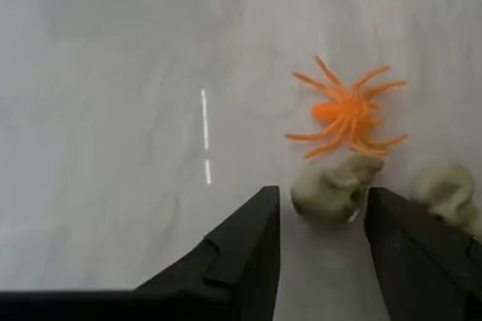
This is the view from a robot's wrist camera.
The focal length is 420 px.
Prompt: How much should the claw move across and up or down to aim at the orange spider at pixel (x=343, y=113)?
Response: Right 0.5 centimetres / up 2.1 centimetres.

Prompt: Forward gap along the gripper's pointing direction between gripper tips and the orange spider at pixel (x=343, y=113)?
Response: Around 1.5 centimetres.

Prompt: how much sideways and how much vertical for the gripper to target the tan skull at pixel (x=331, y=186)
Response: Right 0.1 centimetres / up 0.5 centimetres.

